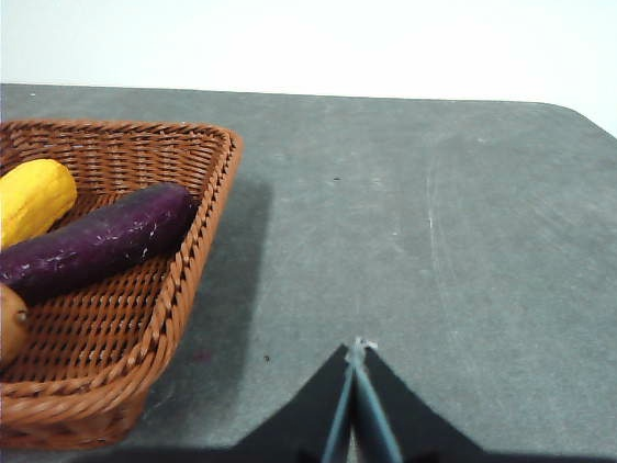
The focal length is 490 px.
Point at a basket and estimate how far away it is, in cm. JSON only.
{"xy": [165, 294], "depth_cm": 22.5}
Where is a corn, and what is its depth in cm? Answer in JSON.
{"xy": [33, 198], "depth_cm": 32.3}
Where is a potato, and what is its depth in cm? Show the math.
Position in the image: (10, 322)
Endpoints: (13, 292), (13, 358)
Span in pixels = 358 - 292 = 66 px
Real span ≈ 3.0 cm
Depth = focal length * real span / span in pixels = 490 * 3.0 / 66 = 22.3 cm
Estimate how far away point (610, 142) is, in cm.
63.1
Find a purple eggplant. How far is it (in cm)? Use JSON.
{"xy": [98, 239], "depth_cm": 29.0}
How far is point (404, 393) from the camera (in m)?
0.100
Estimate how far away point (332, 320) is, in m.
0.311
